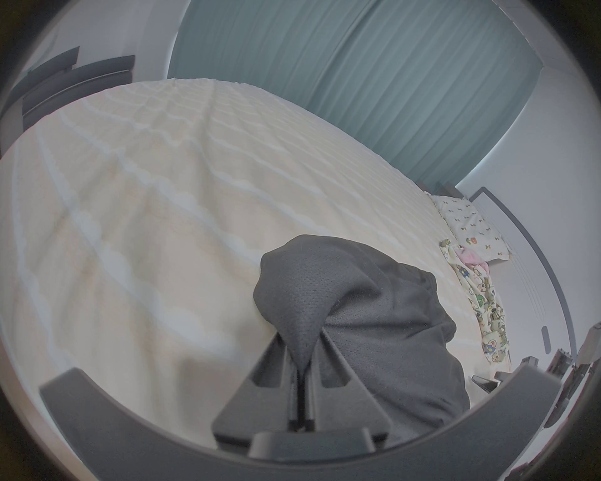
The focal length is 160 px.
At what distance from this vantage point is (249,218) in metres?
0.155

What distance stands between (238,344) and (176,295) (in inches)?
1.98

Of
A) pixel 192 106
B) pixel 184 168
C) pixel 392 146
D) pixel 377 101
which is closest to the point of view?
pixel 184 168

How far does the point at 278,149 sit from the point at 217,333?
303 mm

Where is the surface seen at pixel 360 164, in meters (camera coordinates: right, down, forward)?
(0.211, -0.268, 0.519)

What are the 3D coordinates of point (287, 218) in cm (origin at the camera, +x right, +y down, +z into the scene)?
(-1.4, -2.5, 18.0)

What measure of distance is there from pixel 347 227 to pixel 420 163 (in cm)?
164.9

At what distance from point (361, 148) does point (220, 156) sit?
34.14 inches

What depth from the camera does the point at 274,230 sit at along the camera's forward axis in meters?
0.161

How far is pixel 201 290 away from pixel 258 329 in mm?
46

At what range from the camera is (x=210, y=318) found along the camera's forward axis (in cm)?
8.8

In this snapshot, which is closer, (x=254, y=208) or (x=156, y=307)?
(x=156, y=307)

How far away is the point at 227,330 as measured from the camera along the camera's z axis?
8.9 centimetres

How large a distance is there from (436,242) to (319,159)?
0.467 metres

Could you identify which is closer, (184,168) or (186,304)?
(186,304)

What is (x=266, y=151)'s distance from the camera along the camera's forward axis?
0.258m

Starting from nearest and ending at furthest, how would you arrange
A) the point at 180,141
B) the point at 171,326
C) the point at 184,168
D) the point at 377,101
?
1. the point at 171,326
2. the point at 184,168
3. the point at 180,141
4. the point at 377,101

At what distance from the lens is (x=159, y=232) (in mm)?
98

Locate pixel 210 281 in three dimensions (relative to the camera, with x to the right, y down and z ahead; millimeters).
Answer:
(-61, 28, 101)

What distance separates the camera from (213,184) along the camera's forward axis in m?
0.156

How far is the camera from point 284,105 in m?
0.678

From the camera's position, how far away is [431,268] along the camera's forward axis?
29.7 centimetres

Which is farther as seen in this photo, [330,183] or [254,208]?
[330,183]
